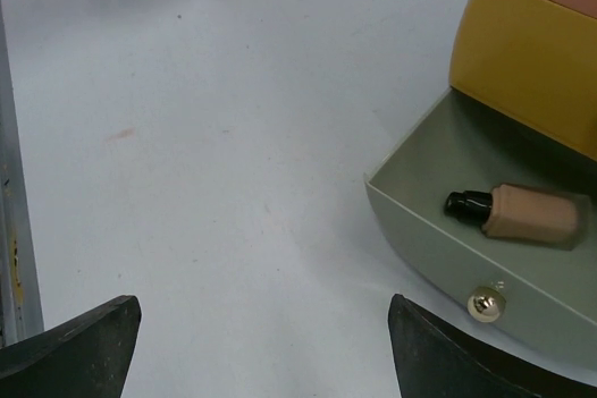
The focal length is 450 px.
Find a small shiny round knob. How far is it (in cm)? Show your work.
Position in the image: (487, 303)
Opposite edges: (468, 298), (503, 312)
Size in pixels = sqrt((503 - 468)^2 + (312 - 298)^2) = 38 px
Actual size ≈ 2.3 cm
Depth = focal length * actual size / size in pixels = 450 * 2.3 / 38 = 27.2 cm
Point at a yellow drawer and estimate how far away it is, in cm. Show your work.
Position in the image: (543, 62)
Opposite edges: (541, 131), (586, 17)
Size in pixels = sqrt((586 - 541)^2 + (131 - 17)^2) = 123 px
Actual size ≈ 7.2 cm
Depth = focal length * actual size / size in pixels = 450 * 7.2 / 123 = 26.3 cm
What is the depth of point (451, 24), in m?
0.49
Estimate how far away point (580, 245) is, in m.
0.33
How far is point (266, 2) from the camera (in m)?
0.54
